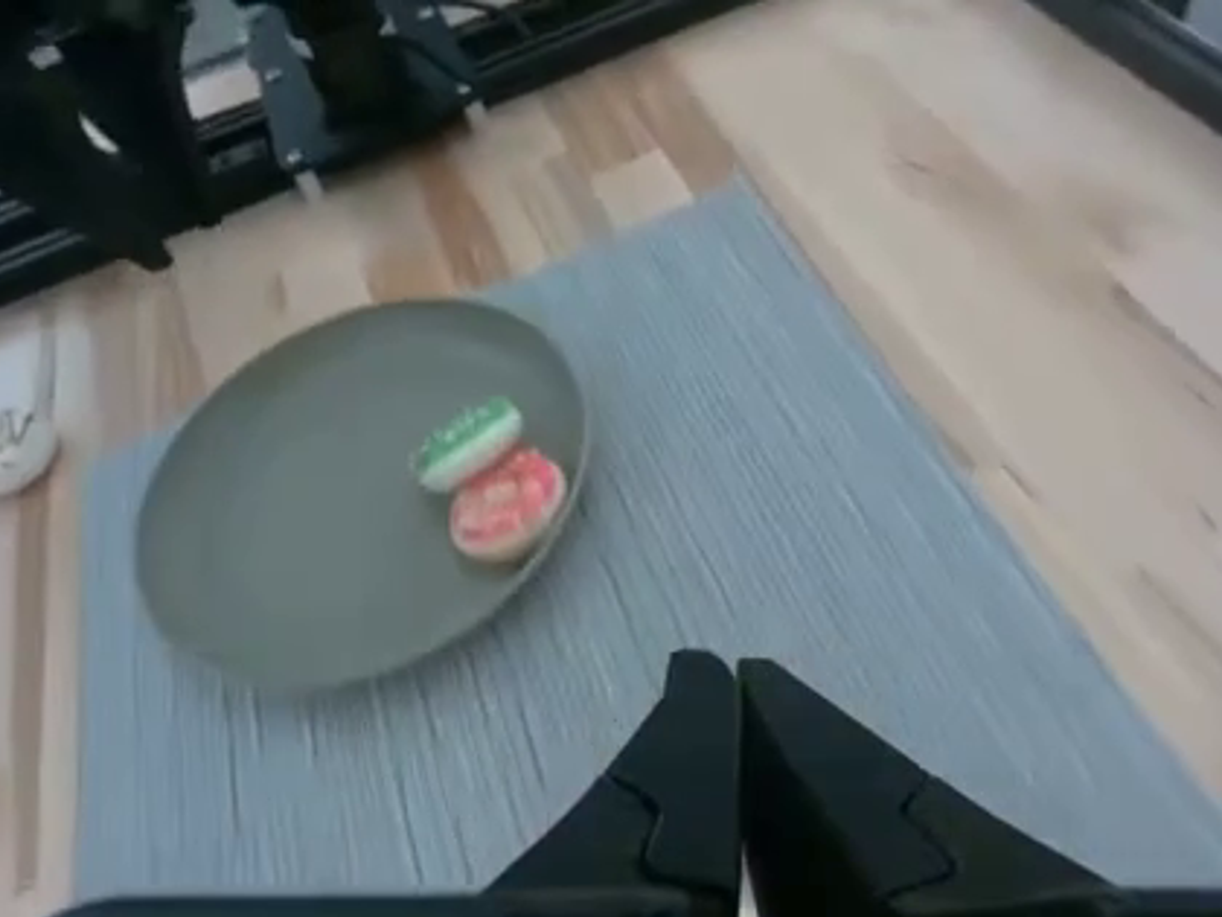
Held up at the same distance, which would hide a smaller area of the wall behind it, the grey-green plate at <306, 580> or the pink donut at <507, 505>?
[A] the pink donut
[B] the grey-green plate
[A] the pink donut
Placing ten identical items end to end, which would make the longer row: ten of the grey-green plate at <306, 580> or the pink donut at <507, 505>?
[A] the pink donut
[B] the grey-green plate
[B] the grey-green plate
